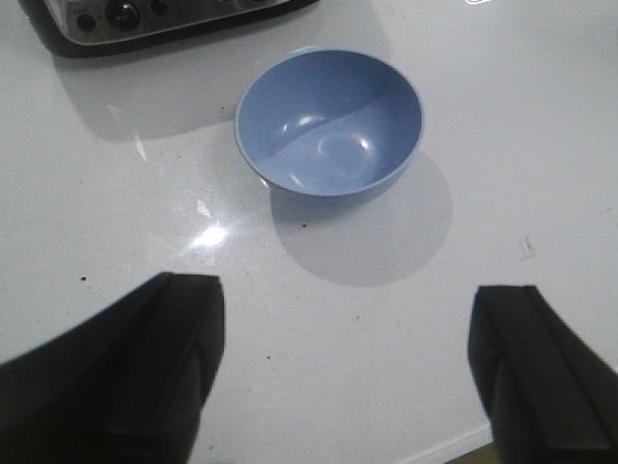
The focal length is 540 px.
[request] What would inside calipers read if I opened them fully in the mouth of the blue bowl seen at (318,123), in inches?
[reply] 4.9
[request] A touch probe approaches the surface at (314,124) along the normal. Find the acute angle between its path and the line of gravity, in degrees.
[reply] 27
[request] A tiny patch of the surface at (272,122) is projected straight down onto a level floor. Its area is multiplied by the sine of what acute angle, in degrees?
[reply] 25
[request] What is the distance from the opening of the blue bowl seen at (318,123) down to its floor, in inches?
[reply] 2.1
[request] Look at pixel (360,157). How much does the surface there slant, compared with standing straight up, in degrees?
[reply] 88
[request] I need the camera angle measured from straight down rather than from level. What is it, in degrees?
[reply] 29
